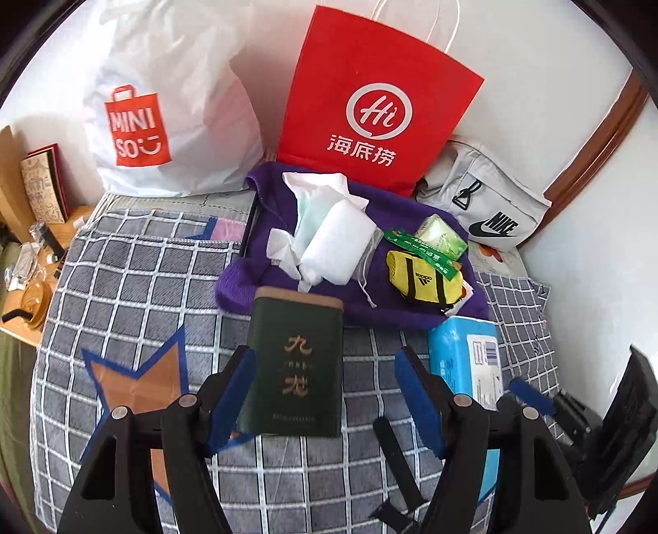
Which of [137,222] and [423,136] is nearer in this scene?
[137,222]

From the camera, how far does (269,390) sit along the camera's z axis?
170 millimetres

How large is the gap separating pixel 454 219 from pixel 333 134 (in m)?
0.254

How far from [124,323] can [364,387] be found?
26.9 centimetres

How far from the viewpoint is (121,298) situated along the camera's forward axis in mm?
212

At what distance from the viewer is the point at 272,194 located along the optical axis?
31.7 centimetres

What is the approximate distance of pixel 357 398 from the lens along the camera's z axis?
24.5cm

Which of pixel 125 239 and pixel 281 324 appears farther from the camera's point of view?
pixel 125 239

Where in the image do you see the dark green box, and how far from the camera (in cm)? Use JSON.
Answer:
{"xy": [296, 366], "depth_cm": 18.4}

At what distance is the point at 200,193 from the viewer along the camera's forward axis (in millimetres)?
283

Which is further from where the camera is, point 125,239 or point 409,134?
point 409,134

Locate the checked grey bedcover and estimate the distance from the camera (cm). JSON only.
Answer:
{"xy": [136, 288], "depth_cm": 22.3}

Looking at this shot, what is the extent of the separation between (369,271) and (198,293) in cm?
20.8

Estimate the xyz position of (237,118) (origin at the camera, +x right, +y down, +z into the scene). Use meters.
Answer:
(-0.100, -0.190, 0.229)

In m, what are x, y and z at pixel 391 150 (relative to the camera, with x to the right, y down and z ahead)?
(0.093, -0.189, 0.309)

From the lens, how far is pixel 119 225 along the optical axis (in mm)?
242

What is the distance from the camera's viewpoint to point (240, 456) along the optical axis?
184mm

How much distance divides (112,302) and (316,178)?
291 mm

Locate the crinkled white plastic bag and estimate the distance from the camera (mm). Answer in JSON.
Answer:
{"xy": [165, 103], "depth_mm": 150}

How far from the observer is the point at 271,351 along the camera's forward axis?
0.605ft

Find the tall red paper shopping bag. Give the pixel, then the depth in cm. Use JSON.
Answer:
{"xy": [372, 103], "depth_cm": 24.7}
